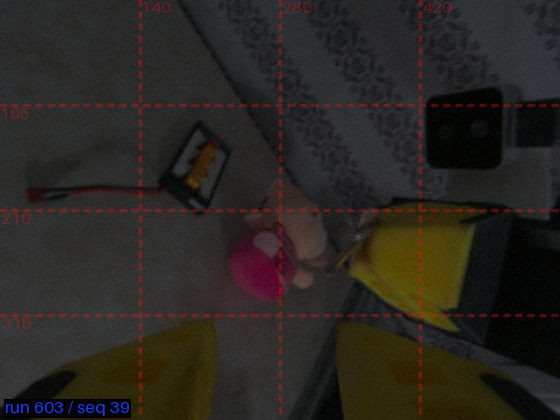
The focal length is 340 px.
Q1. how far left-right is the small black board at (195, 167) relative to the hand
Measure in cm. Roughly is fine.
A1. Left by 11cm.

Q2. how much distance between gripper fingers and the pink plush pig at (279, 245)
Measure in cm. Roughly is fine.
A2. Around 31cm.

